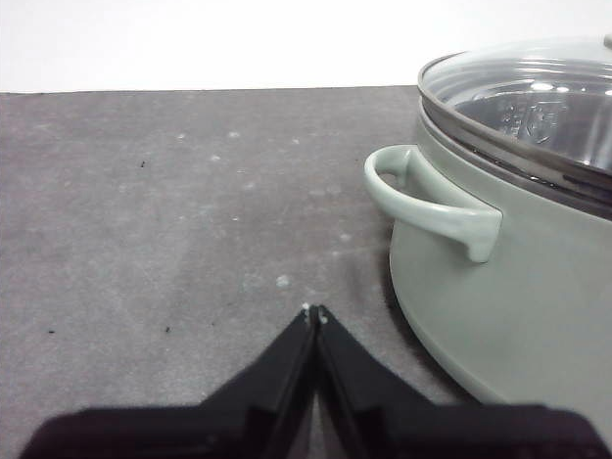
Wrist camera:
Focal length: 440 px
[request] What's the z-distance of the surface at <336, 406> from the camera?
[reply] Around 9.1 cm.
[request] What distance separates the surface at <48, 31> from the camera?
[reply] The camera is 66.0 cm from the surface at <48, 31>.
[request] what is distance of the surface at <370, 434> to the camera
[reply] Looks like 6.2 cm.
[request] From the camera, how far is the surface at <66, 183>?
[reply] About 45.6 cm.
